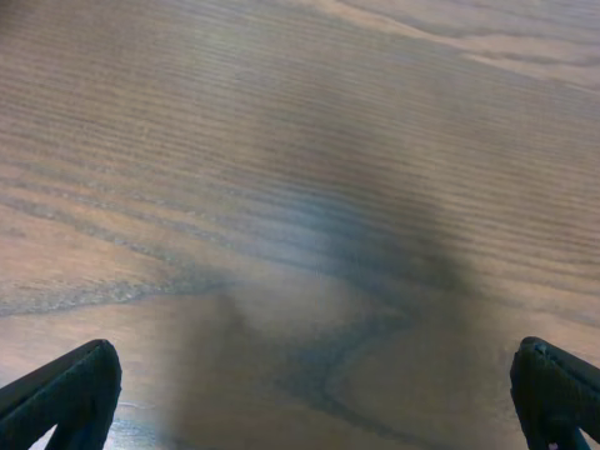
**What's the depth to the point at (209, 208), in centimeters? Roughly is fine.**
19 centimeters

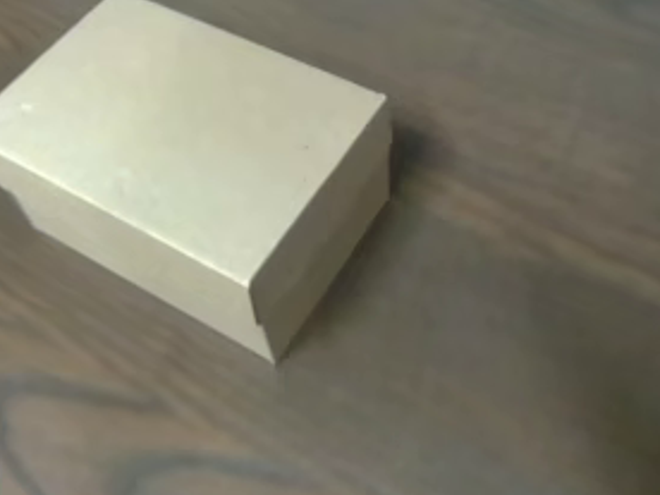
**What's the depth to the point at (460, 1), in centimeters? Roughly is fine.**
59 centimeters

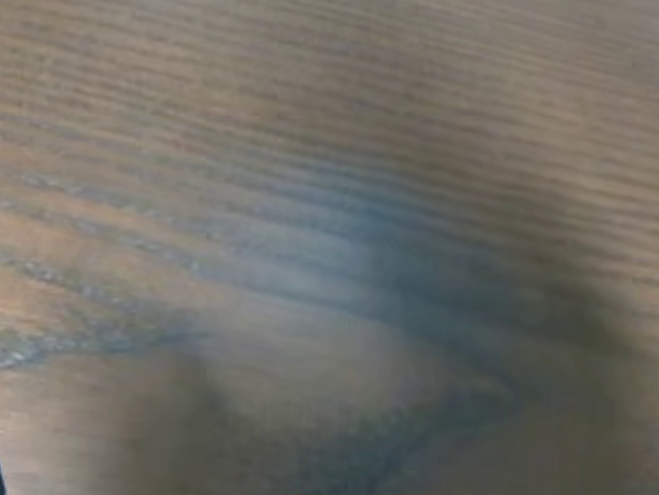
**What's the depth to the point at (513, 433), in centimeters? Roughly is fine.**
18 centimeters

